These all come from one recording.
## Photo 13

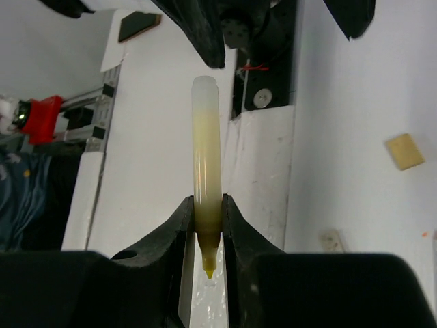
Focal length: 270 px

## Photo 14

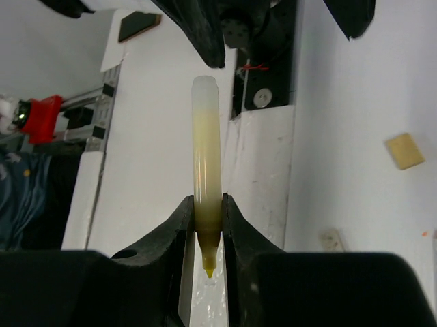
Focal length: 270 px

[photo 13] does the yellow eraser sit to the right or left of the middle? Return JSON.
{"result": "right"}

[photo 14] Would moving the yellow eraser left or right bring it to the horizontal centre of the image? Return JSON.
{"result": "left"}

